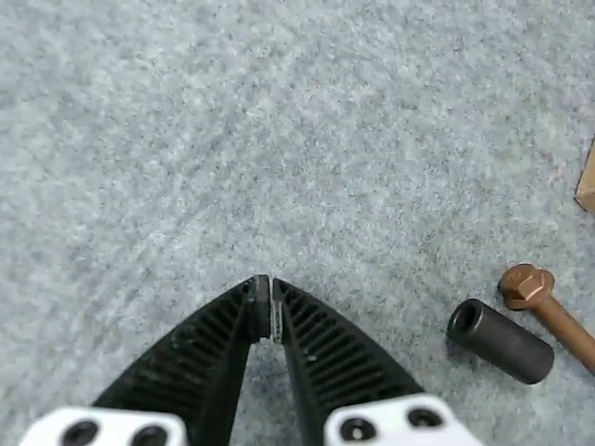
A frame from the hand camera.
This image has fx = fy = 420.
Depth estimate for the surface at x=295, y=84, please. In mm, please. Reply in plain English. Answer: Estimated at 172 mm.
Quick one: the surface at x=186, y=415 or the surface at x=82, y=50, which is farther out from the camera? Reply in plain English. Answer: The surface at x=82, y=50, by depth.
Find the depth of the surface at x=97, y=22. In mm, please. Reply in plain English. Answer: Looks like 165 mm.
Range to the surface at x=255, y=392, in mm? Reply in plain English. Answer: It's 143 mm away.
How far away does the surface at x=360, y=81 sit from the point where this was shot, in mm? Reply in plain English. Answer: Maybe 176 mm.
How far does the surface at x=384, y=273 lie from the point of view of this shot, in mm? Reply in plain English. Answer: The surface at x=384, y=273 sits about 159 mm away.
Could you work out the distance between the surface at x=360, y=81 and the surface at x=255, y=392, in mm? Reply in plain English. Answer: Around 128 mm.
